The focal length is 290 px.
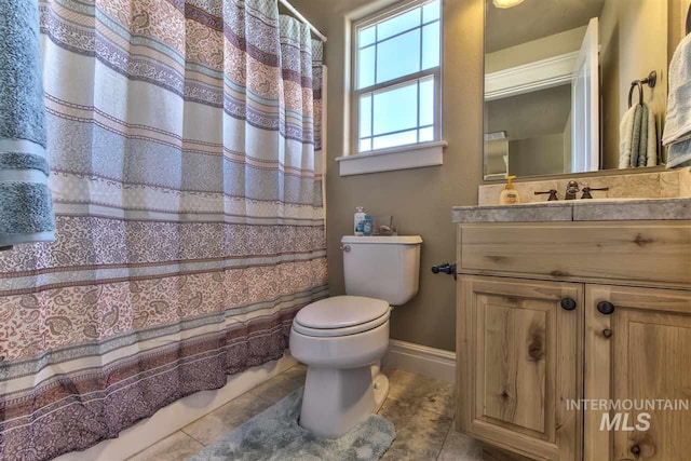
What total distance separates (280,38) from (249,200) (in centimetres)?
91

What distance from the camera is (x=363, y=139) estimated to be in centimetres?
181

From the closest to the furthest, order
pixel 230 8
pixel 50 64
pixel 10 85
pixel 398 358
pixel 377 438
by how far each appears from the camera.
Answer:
pixel 10 85 < pixel 50 64 < pixel 377 438 < pixel 230 8 < pixel 398 358

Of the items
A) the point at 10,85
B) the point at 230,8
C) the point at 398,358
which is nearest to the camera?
the point at 10,85

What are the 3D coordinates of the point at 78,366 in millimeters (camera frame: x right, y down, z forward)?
(-764, 389, 829)

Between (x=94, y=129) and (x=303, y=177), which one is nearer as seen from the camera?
(x=94, y=129)

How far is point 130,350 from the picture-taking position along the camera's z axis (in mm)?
933

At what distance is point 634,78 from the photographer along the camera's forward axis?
1105 millimetres

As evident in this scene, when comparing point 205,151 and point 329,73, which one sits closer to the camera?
point 205,151

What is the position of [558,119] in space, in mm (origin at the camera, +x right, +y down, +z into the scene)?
(918, -479, 1249)

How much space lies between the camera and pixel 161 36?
1.01 m

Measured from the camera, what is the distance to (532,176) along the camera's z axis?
49.9 inches

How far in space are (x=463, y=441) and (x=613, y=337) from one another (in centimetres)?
63

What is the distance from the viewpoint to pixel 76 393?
827 mm

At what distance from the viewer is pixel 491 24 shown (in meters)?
1.36

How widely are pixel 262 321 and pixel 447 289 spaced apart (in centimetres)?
92

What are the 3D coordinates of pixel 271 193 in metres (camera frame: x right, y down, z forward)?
(-0.37, -0.18, 1.45)

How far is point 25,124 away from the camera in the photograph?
0.46 metres

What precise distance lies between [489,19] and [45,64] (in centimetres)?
169

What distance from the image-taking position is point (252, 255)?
1.35 meters

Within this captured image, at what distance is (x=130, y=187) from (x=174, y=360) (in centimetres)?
63

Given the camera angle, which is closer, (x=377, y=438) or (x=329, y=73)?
(x=377, y=438)

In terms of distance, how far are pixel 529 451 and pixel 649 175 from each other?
3.46ft
